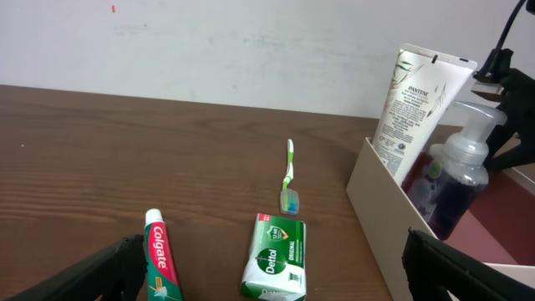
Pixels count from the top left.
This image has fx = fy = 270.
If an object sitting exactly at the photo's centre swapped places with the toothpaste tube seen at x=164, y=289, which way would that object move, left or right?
Left.
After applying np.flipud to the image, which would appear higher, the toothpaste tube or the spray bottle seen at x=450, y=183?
The toothpaste tube.
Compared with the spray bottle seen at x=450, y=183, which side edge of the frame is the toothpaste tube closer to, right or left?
Left.
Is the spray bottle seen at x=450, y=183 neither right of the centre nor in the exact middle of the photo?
No.
